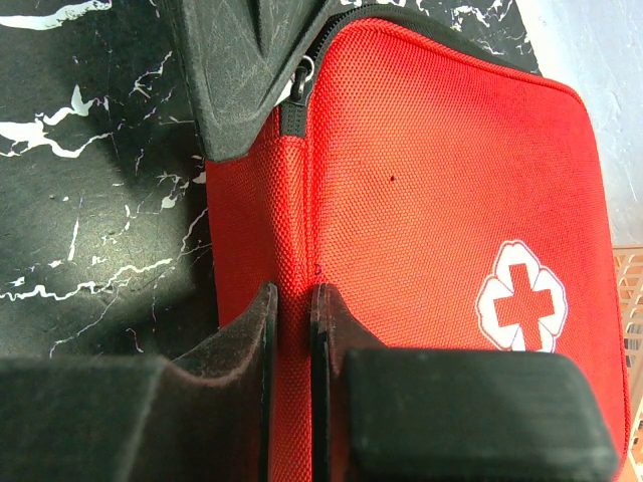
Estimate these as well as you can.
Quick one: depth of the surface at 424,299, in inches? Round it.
around 7 in
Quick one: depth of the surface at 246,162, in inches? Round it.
around 6 in
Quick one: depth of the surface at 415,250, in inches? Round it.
around 7 in
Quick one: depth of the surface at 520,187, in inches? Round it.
around 8 in
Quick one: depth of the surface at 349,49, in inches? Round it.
around 6 in
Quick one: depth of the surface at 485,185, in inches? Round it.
around 7 in
